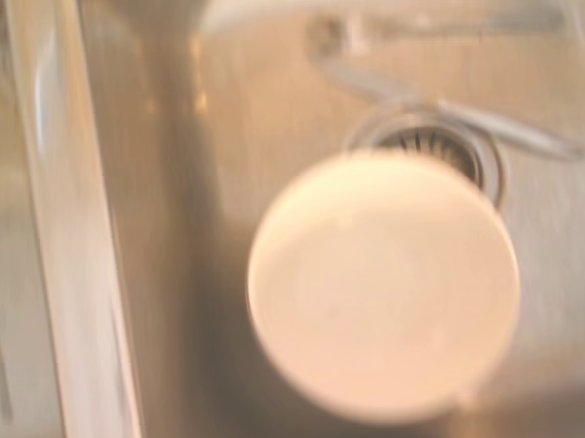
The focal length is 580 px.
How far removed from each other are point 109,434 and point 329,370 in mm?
141

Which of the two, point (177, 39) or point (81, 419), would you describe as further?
point (177, 39)

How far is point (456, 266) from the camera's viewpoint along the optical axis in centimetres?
33.6

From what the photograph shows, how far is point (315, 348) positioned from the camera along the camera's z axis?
1.087 feet

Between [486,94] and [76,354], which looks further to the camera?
[486,94]

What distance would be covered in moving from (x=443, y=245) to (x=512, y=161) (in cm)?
13.1

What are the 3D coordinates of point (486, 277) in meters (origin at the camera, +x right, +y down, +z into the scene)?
(0.111, 0.034, 0.335)

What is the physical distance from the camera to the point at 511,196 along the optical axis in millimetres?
427

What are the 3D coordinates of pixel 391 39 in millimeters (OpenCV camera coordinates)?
(72, -131, 430)

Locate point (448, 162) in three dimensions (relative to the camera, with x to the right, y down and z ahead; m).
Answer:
(0.114, -0.042, 0.431)

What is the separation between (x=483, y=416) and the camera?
1.322 feet

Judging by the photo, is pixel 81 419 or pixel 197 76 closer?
pixel 81 419

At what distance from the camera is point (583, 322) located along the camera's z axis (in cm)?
42.0

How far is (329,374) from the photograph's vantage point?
330 mm

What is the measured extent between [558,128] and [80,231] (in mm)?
351

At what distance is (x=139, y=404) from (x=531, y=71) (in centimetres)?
36.2

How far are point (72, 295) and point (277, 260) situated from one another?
0.128 m

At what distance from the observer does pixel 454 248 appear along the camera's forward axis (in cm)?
33.7

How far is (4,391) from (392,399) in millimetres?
268

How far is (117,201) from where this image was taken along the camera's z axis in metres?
0.243

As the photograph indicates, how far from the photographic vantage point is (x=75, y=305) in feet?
0.741
